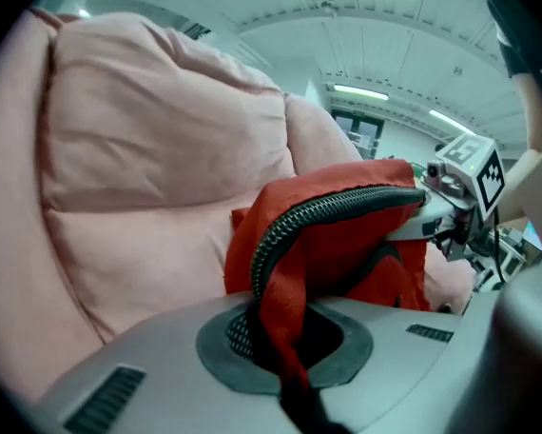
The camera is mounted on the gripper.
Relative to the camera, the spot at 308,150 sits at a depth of 34 cm.
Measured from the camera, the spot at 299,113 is 33 cm away.
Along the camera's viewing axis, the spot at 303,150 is 34 cm out.
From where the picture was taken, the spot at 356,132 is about 479 cm away.
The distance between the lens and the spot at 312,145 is 33 cm.
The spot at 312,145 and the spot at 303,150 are 3 cm apart.
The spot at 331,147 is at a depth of 34 cm.
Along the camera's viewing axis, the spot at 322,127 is 34 cm out.
